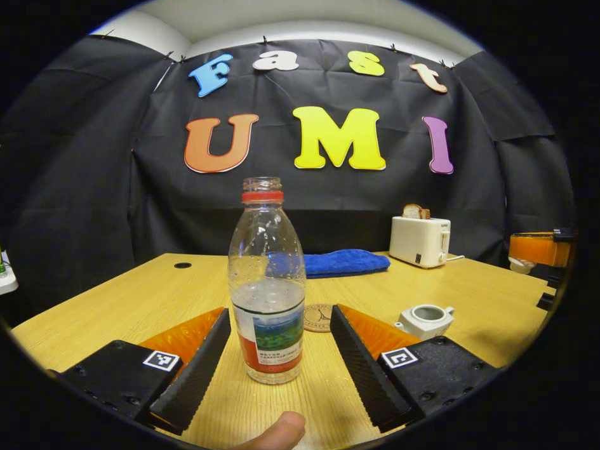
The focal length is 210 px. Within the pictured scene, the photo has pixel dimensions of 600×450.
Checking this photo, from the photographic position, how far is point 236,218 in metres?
0.64

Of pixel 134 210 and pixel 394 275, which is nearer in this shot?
pixel 394 275

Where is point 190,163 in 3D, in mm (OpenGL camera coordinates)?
(-390, 254, -613)

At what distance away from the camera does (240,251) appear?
0.12m

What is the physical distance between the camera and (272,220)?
0.424 ft

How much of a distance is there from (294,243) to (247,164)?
59.0 cm

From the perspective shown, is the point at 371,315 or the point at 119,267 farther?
the point at 119,267

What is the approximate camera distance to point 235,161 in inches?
25.07

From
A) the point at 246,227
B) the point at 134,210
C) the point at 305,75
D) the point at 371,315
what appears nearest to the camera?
the point at 246,227

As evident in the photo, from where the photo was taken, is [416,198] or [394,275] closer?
[394,275]

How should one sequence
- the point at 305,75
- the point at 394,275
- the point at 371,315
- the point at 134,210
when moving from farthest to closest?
the point at 305,75 > the point at 134,210 > the point at 394,275 > the point at 371,315

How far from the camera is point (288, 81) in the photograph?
2.122 feet

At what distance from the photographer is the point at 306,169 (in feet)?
2.17

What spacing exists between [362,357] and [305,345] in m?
0.16

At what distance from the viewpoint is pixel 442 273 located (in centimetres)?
45.7

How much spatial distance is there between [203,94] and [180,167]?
0.42 meters

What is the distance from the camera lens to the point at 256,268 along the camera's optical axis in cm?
12.2

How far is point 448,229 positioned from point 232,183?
2.367 ft

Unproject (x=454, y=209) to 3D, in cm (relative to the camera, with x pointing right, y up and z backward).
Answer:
(70.2, 7.7, -70.7)

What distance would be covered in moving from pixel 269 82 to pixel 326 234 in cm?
76.1

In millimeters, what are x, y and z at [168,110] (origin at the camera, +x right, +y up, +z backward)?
(-544, 560, -585)

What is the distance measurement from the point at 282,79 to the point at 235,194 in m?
0.61

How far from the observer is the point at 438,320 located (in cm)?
15.5
